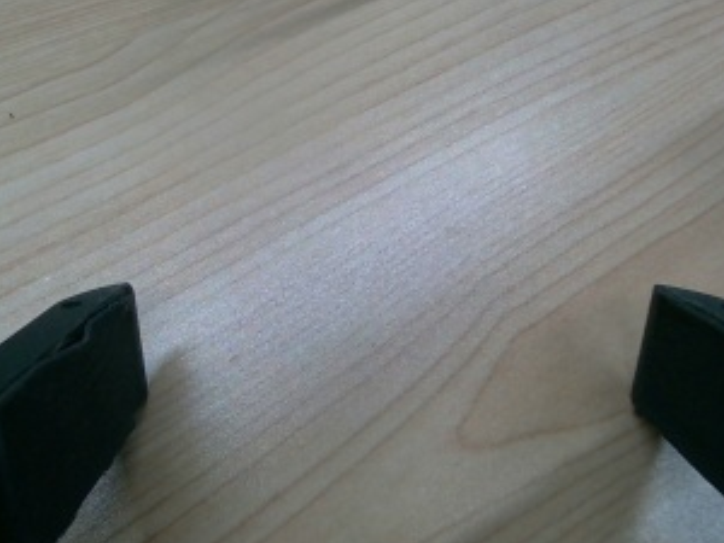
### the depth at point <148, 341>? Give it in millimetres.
100 mm

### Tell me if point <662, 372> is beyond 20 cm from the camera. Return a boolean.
false

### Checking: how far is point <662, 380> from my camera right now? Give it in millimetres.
84 mm

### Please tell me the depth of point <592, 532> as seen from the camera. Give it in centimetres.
8.9 cm

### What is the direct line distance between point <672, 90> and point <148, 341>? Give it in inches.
5.5 in

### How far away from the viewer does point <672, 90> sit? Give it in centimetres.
13.8 cm

